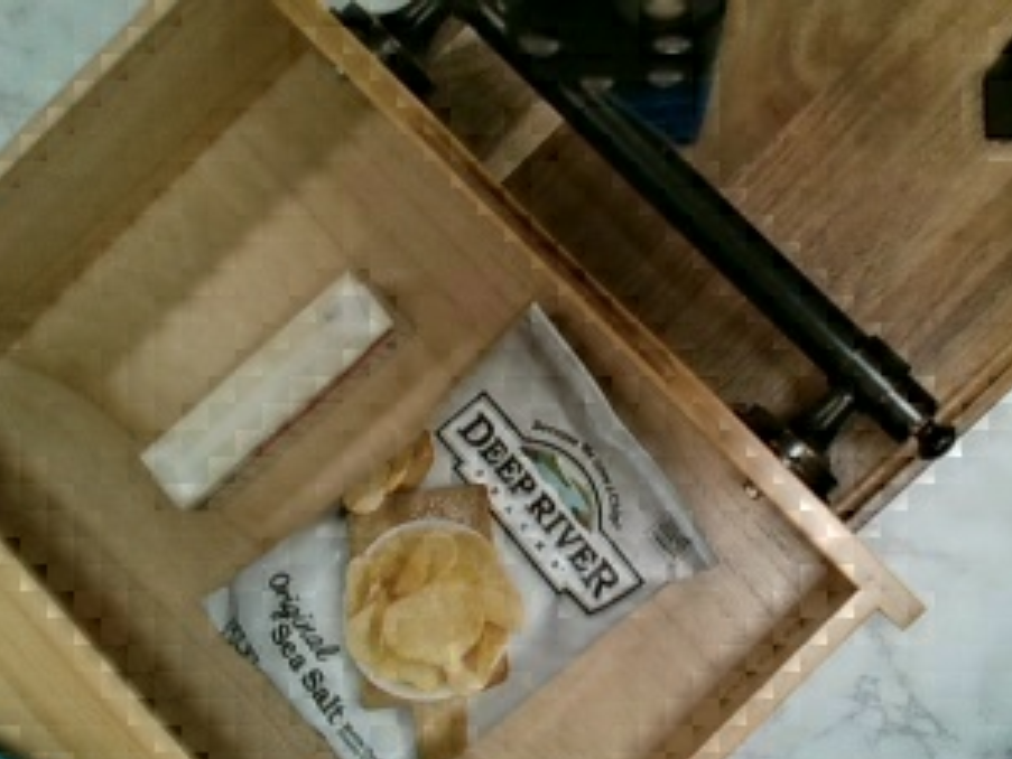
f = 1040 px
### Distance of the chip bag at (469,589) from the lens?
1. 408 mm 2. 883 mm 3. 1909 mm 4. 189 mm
1

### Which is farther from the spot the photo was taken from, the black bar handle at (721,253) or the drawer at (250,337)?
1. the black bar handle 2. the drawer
2

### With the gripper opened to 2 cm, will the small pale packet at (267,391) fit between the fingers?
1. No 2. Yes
1

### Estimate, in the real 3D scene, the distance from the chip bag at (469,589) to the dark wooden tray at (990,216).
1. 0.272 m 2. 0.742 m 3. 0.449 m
1

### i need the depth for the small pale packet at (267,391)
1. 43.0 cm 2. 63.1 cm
1

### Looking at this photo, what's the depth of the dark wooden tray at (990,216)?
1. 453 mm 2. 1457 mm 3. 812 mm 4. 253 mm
1

